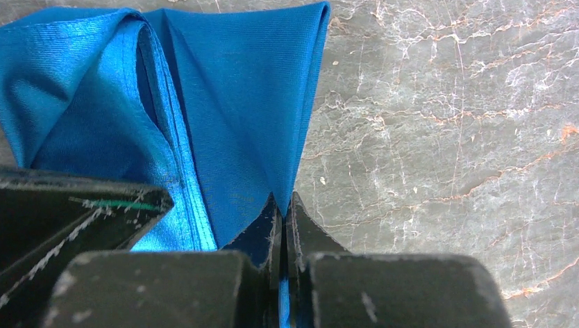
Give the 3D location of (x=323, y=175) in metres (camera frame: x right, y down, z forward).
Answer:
(0.023, 0.008, 0.199)

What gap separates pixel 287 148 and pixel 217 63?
55 mm

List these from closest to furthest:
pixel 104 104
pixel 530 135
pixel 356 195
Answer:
pixel 104 104
pixel 356 195
pixel 530 135

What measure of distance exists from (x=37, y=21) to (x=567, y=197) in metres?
0.381

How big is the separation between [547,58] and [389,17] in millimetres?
134

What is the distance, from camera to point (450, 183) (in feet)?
0.741

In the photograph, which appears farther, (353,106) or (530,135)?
(530,135)

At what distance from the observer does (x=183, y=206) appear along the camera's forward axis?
6.80 inches

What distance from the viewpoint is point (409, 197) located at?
220 mm

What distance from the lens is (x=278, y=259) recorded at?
7.6 cm

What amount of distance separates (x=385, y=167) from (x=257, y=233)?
0.142 m

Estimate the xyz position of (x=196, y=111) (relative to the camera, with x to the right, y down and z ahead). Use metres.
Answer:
(-0.049, -0.028, 0.158)

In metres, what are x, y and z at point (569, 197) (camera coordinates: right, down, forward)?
(0.245, 0.029, 0.261)

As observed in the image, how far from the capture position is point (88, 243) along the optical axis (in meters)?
0.120

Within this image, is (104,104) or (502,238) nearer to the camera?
(104,104)

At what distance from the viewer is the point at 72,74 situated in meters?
0.129

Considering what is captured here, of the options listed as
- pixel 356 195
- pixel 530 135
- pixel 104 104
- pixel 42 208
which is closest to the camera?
pixel 42 208

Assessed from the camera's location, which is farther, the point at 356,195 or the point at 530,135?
the point at 530,135

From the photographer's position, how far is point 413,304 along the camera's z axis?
31 mm

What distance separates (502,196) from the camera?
0.794ft

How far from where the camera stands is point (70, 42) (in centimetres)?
12.1

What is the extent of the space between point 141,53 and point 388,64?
0.143 m

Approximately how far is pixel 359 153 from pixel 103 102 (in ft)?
0.494
